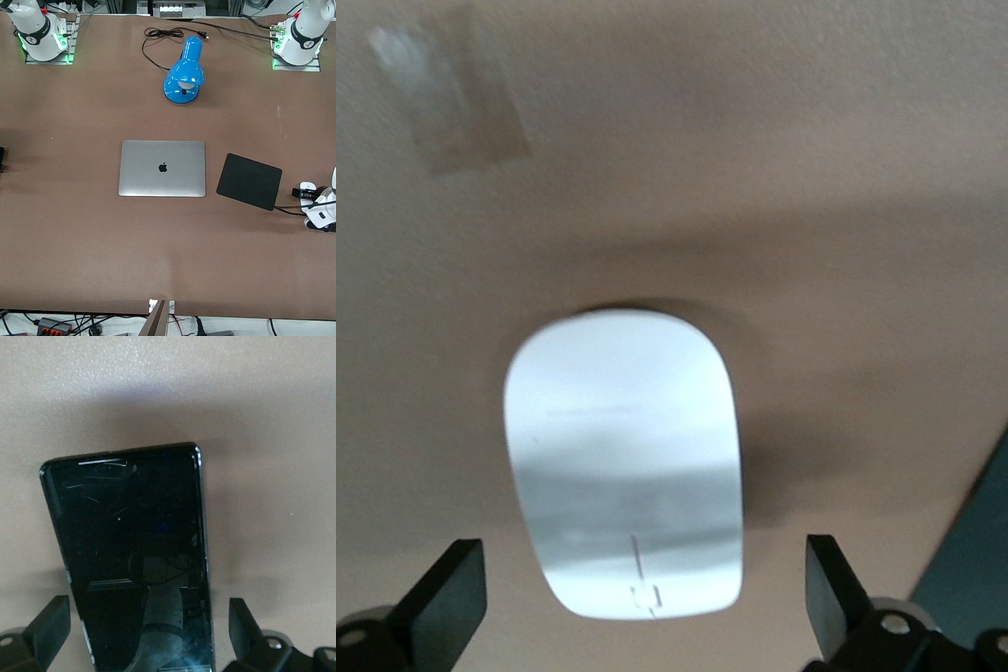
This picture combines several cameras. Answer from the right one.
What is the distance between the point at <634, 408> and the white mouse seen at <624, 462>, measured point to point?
0.6 inches.
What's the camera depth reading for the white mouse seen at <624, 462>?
5.5 inches.
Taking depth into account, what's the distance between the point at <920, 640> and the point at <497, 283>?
4.7 inches.
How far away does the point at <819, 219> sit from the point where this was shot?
5.1 inches.
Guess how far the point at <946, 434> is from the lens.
6.2 inches.
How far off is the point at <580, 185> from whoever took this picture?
4.9 inches.
